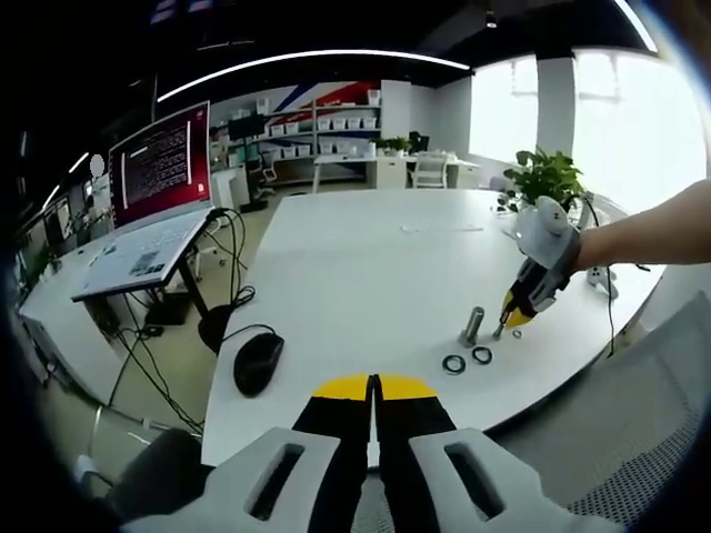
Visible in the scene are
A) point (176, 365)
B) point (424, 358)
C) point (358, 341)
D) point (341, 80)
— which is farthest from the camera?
point (341, 80)

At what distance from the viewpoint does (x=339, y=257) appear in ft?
1.98

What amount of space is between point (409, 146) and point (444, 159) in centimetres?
66.0

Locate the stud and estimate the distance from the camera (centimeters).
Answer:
(473, 325), 33.1 centimeters

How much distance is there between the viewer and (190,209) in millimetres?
406

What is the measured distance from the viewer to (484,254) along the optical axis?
0.61 metres

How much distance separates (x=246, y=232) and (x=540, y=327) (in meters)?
3.23

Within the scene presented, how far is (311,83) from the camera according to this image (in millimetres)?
3990

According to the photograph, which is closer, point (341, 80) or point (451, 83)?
point (451, 83)

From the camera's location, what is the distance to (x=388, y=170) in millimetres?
2910

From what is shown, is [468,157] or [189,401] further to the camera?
[468,157]

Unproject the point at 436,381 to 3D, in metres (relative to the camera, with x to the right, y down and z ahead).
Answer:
(0.096, 0.158, 0.298)

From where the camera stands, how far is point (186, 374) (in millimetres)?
1100

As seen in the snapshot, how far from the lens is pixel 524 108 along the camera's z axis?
6.739ft

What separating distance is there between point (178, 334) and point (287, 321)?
1.74m

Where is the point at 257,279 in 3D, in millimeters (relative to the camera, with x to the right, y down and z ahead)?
(-266, 22, 522)

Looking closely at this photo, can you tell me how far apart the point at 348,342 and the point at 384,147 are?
3449 mm

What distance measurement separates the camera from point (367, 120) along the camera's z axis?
443.6cm

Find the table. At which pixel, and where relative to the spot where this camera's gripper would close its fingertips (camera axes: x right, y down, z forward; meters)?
(356, 267), offset (-0.026, -0.058, 0.432)
